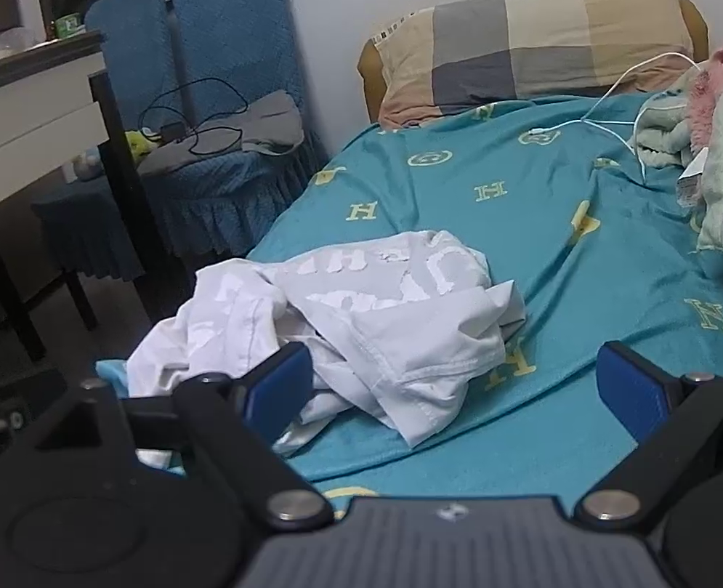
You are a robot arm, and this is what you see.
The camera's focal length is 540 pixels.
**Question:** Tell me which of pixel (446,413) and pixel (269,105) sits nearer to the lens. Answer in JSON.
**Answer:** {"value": "pixel (446,413)"}

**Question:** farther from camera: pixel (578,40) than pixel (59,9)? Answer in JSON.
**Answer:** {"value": false}

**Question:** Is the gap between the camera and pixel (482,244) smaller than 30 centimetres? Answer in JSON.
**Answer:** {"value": false}

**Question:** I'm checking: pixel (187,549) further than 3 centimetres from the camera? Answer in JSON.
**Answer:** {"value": true}

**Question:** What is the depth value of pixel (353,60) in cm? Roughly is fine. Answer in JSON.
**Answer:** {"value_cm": 134}

